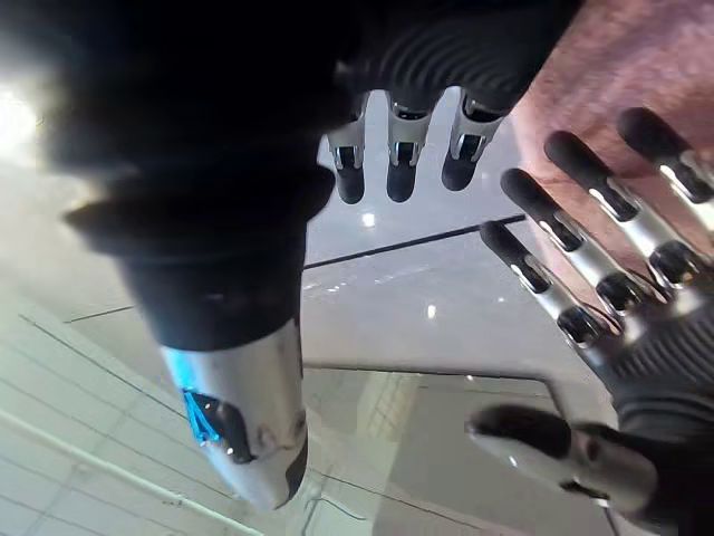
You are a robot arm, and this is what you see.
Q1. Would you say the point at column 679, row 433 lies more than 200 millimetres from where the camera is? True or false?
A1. False.

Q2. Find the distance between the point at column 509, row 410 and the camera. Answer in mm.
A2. Approximately 103 millimetres.

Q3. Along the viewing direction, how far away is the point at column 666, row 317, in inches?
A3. Approximately 5.9 inches.

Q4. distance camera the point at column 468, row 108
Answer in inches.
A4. Approximately 5.6 inches.

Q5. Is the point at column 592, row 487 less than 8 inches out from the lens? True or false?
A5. True.

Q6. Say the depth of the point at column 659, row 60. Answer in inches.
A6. Approximately 6.1 inches.

